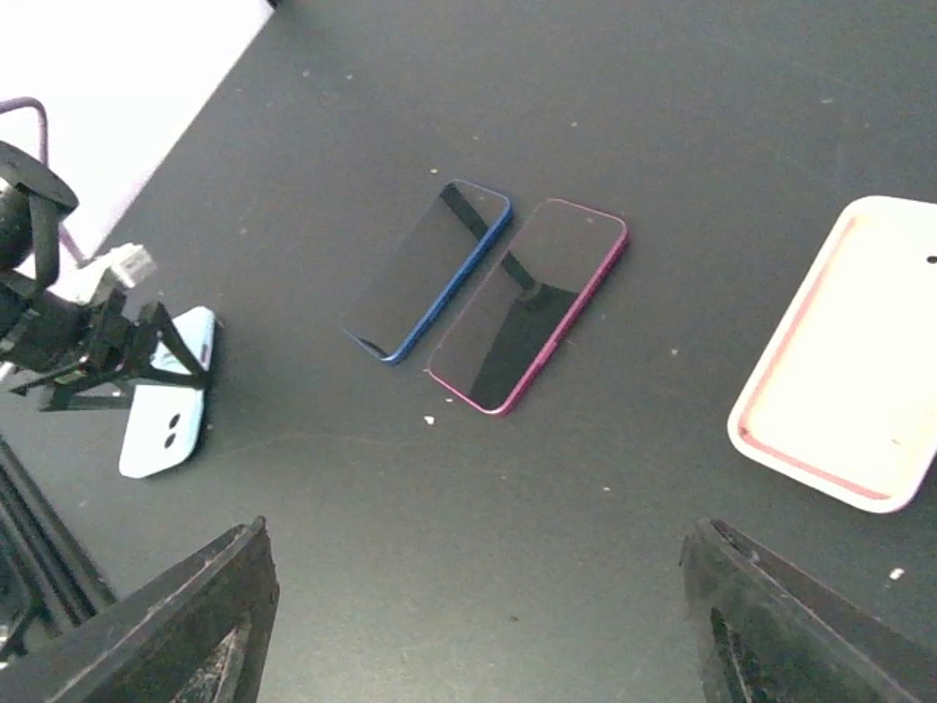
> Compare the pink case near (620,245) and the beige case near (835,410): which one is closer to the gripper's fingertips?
the beige case
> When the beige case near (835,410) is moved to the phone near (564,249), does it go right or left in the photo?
left
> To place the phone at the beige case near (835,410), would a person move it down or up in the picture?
down
